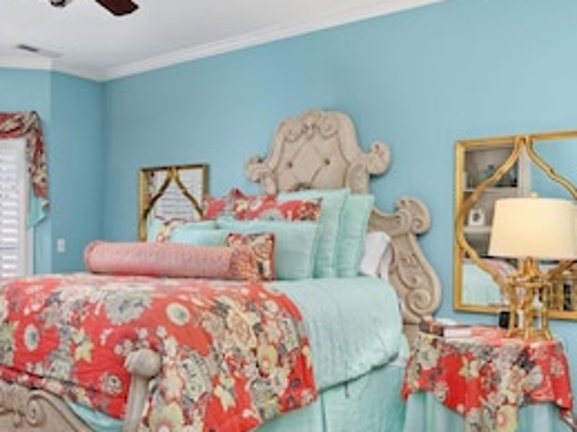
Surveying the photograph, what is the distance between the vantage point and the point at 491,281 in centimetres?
366

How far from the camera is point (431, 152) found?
3.95 meters

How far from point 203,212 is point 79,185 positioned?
1.54 meters

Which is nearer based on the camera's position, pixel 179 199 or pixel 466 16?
pixel 466 16

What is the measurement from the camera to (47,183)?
5.40 meters

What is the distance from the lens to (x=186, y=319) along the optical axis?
2321 millimetres

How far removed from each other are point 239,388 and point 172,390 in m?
0.33

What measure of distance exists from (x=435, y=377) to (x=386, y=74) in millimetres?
2007

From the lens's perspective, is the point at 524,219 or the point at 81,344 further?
the point at 524,219

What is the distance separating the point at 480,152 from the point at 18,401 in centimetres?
276

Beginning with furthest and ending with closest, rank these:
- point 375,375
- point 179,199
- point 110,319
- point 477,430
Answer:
point 179,199 → point 375,375 → point 477,430 → point 110,319

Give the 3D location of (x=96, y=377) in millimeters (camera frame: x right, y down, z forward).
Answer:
(-707, 595, 2276)

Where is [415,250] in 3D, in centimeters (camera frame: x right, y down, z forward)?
(76, 22, 391)

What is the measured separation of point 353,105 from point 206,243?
138 cm

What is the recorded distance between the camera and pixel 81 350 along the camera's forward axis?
2.37m

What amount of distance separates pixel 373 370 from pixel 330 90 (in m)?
1.96

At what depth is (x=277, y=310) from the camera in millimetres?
2776

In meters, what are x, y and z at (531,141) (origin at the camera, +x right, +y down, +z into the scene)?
(1.31, -0.40, 3.57)

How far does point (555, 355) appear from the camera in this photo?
2.98 metres

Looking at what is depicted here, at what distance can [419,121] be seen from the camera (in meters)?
4.01

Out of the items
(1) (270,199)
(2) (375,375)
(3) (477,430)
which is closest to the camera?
(3) (477,430)

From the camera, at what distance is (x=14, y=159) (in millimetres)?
5349
